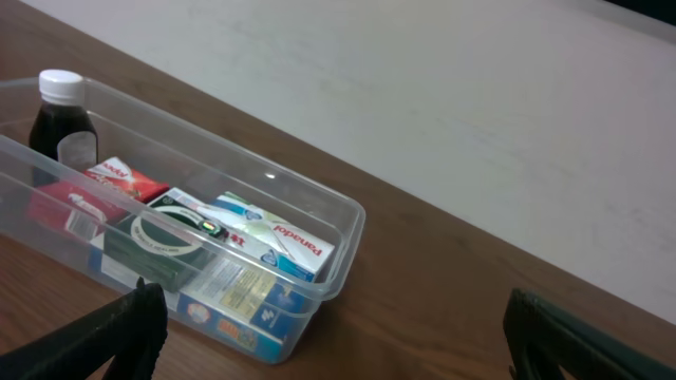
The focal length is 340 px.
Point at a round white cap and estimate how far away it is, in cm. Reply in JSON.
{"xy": [61, 89], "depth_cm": 28.5}
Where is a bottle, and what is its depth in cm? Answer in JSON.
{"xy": [64, 138], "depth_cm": 30.1}
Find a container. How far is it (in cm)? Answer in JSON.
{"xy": [191, 159], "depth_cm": 35.4}
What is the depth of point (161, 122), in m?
0.344
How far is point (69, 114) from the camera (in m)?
0.298
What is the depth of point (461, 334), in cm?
36.5
